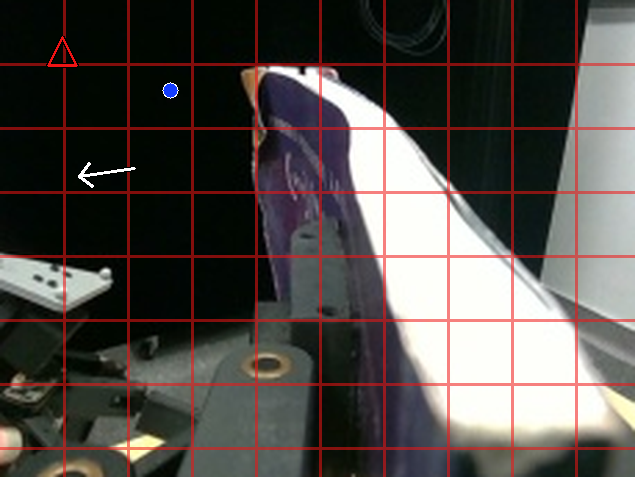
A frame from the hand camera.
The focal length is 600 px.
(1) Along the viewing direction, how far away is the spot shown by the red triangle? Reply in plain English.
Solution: Approximately 114 cm.
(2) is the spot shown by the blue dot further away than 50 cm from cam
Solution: Yes
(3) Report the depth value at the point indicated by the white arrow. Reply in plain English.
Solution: 125 cm.
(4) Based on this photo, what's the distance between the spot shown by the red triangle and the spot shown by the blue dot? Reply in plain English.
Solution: roughly 23 cm
